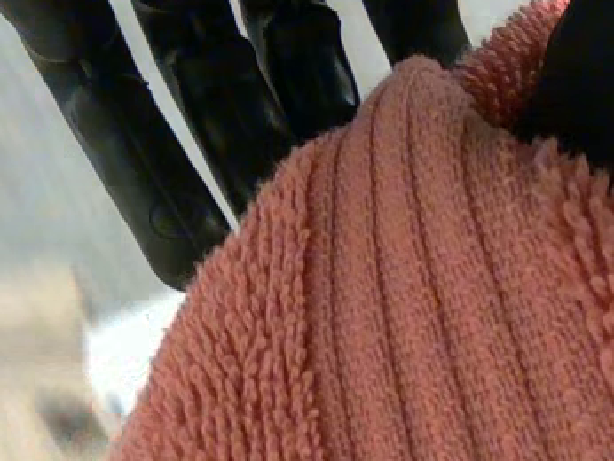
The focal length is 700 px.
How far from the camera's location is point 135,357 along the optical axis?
0.51m

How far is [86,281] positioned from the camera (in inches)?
24.89

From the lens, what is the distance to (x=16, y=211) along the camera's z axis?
0.61 metres

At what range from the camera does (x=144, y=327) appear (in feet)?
1.88

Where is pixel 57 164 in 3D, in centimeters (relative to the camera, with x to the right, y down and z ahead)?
(-20.6, -5.4, 61.0)

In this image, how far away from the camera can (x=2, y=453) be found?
0.696ft

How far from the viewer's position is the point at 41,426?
0.737 feet

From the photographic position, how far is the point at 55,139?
23.86 inches

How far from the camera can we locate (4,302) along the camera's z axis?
11.72 inches

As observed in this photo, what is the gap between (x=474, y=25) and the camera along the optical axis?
2.248 ft
